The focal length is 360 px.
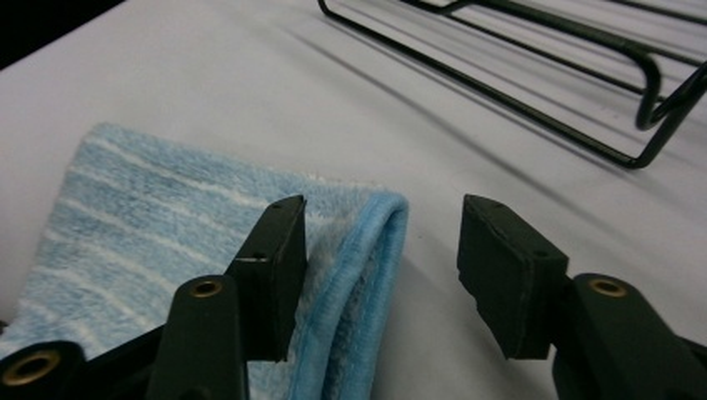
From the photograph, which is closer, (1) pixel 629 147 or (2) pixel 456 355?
(2) pixel 456 355

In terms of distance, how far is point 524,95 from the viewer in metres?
0.16

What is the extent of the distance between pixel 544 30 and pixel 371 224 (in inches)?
5.97

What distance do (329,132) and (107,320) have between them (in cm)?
11.8

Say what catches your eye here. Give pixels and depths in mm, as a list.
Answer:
- cloth (152,219): 163 mm

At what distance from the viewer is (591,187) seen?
12.9 cm

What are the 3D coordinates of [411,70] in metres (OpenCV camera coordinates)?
(0.030, -0.066, 0.186)

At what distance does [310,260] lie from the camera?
0.10 m

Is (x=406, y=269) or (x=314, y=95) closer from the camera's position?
(x=406, y=269)

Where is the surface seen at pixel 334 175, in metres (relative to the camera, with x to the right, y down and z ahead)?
(-0.008, -0.011, 0.160)

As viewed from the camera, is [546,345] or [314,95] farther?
[314,95]

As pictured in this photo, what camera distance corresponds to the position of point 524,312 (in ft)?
0.23

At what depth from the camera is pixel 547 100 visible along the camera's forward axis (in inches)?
6.09

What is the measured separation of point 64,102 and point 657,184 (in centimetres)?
34.3

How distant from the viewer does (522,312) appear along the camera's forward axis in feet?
0.23

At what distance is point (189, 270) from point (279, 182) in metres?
0.05

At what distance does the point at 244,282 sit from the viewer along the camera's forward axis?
6.9 centimetres

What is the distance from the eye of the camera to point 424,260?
5.10 inches
